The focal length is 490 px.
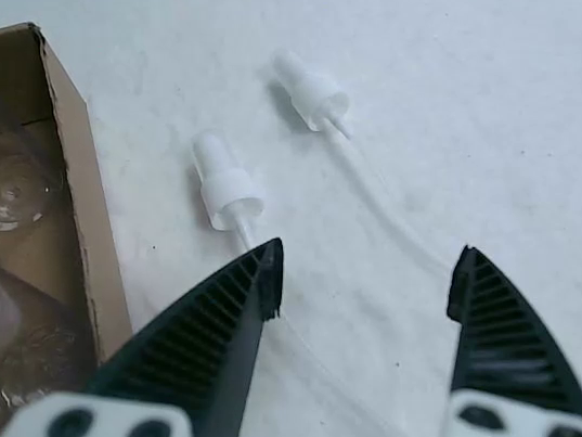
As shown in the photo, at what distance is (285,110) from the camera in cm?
25.9

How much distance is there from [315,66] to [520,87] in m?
0.11

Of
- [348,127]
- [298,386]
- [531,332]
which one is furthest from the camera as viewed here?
[348,127]

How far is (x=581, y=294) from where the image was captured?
207 millimetres

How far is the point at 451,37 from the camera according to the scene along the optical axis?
281mm

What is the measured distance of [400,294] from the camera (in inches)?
8.47

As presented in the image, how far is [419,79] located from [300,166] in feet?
0.28

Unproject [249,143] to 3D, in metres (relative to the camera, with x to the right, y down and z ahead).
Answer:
(-0.021, -0.038, 0.249)

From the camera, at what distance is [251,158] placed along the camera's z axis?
0.24 m

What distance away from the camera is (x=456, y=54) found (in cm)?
27.4

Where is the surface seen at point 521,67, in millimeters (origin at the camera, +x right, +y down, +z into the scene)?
(130, -85, 268)

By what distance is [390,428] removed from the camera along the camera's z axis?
0.614 feet

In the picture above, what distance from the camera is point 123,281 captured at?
0.21 metres

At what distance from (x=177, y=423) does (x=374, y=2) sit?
11.20 inches

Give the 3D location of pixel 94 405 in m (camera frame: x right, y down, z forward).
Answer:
(-0.030, 0.028, 0.078)

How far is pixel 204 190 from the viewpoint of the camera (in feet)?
0.72

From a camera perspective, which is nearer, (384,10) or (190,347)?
(190,347)

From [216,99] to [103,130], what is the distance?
0.194 ft

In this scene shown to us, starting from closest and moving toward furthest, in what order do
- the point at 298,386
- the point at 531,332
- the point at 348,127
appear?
the point at 531,332 → the point at 298,386 → the point at 348,127

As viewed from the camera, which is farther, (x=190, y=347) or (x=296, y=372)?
(x=296, y=372)

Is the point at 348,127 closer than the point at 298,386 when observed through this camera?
No

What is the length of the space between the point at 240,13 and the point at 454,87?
0.13 m

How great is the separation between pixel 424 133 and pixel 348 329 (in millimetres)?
109
